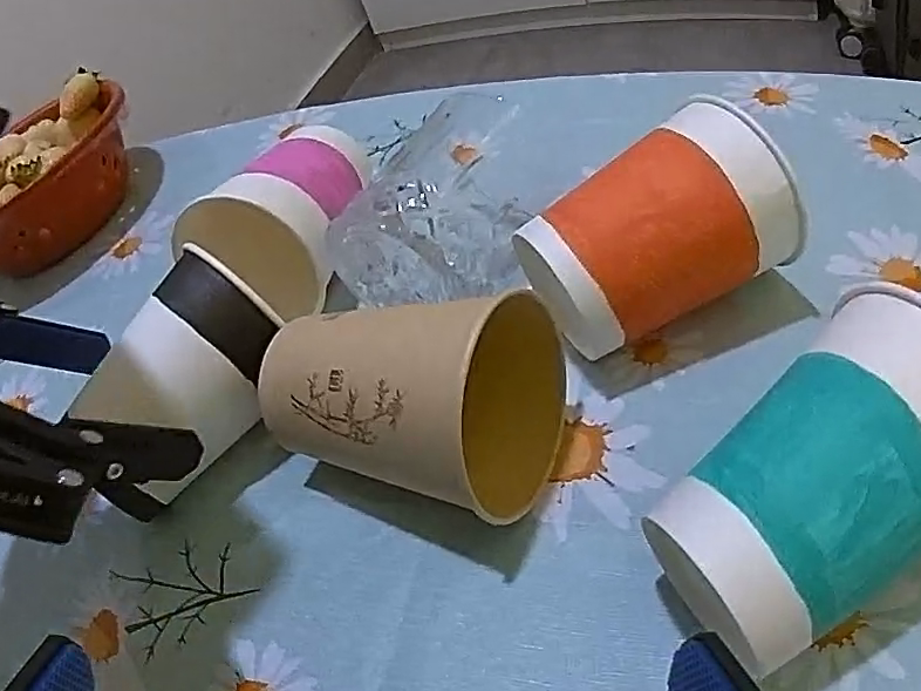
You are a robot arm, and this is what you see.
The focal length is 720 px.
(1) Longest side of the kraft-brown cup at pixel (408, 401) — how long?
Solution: Approximately 10.1cm
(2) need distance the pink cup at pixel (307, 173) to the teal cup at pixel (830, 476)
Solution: Approximately 24.7cm
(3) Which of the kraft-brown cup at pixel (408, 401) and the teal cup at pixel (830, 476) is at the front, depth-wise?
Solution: The teal cup
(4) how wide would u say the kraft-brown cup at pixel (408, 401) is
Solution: Approximately 5.8cm
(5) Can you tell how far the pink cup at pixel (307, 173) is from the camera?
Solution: Approximately 30.3cm
